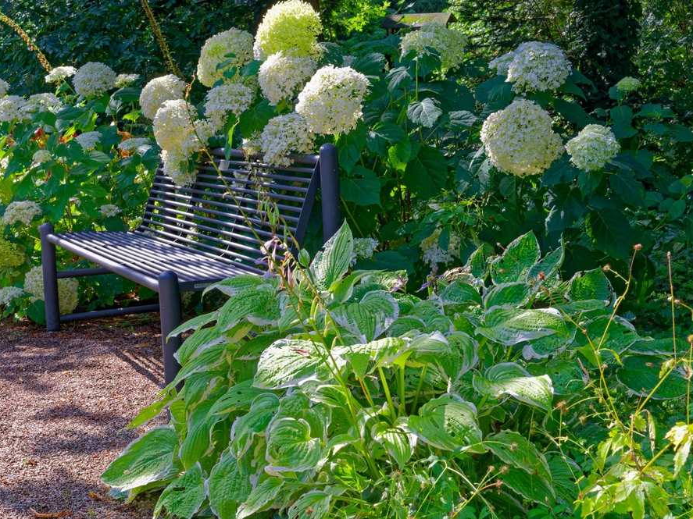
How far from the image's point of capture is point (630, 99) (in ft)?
26.7

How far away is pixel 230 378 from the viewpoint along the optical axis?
235 cm

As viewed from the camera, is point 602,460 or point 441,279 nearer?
point 602,460

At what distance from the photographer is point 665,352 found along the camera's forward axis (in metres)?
2.09

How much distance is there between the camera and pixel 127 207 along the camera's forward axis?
5.24 metres

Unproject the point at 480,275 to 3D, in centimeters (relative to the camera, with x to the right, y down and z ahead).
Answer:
(45, 6, 255)

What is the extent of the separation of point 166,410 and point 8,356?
57.6 inches

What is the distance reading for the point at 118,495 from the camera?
93.3 inches

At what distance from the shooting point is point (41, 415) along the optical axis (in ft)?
10.3

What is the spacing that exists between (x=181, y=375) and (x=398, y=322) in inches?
26.1

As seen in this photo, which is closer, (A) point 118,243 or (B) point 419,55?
(B) point 419,55

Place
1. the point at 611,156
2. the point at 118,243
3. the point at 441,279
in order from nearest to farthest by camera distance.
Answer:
the point at 441,279 < the point at 611,156 < the point at 118,243

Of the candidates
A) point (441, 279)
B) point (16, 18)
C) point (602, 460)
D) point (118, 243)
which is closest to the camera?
point (602, 460)

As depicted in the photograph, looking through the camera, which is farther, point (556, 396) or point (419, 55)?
point (419, 55)

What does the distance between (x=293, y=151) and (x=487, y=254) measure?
101 centimetres

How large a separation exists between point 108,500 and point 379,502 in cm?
103

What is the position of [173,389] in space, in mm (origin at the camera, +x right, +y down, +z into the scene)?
(-571, 429, 2496)

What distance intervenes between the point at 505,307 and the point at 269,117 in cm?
190

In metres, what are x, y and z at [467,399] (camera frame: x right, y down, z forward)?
(0.32, 0.37, 1.98)

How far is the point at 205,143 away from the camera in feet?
13.3

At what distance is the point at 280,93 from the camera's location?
11.5 ft

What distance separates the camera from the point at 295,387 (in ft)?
6.79

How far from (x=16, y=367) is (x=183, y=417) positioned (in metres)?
1.83
